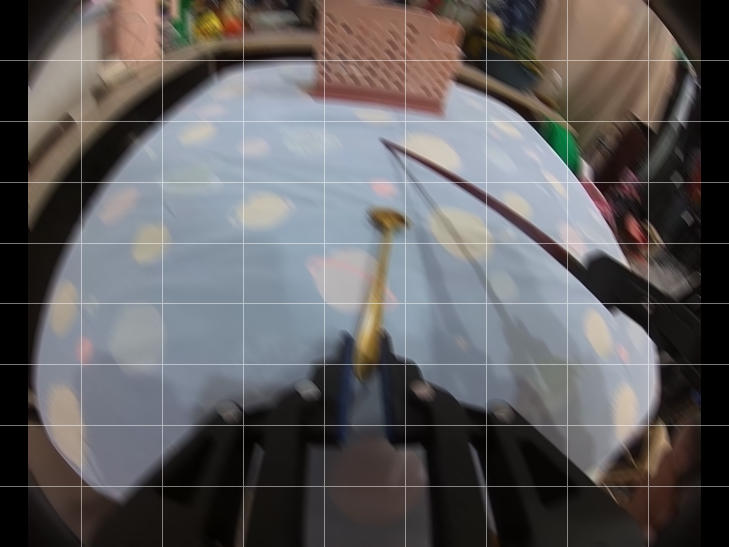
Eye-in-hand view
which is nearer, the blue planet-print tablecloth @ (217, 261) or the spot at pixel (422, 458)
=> The spot at pixel (422, 458)
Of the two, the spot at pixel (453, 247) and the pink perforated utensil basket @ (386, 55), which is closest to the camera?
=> The spot at pixel (453, 247)
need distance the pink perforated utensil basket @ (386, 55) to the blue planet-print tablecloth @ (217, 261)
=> About 29.5 centimeters
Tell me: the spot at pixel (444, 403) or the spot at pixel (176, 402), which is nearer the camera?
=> The spot at pixel (444, 403)
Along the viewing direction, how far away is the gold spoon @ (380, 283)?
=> About 14.7 centimeters
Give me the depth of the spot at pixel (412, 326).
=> About 14.0 centimeters
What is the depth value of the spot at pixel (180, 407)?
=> About 9.4 centimeters
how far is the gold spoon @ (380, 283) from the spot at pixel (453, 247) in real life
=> About 6.5 centimeters
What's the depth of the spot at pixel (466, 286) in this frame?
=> About 16.0 centimeters
